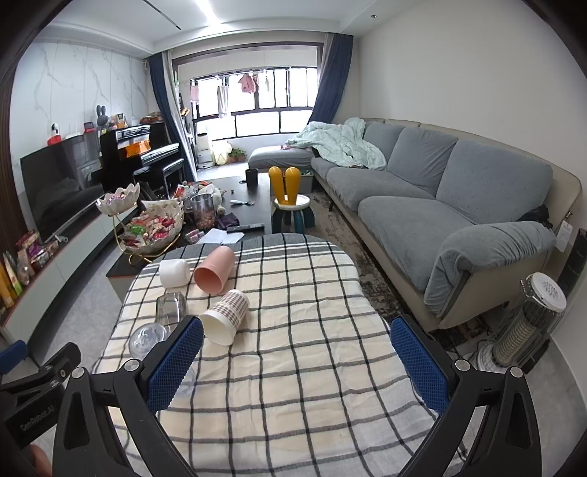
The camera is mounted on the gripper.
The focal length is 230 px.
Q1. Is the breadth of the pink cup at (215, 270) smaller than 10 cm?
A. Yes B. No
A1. A. Yes

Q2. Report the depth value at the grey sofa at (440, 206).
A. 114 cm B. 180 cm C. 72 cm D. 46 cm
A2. A. 114 cm

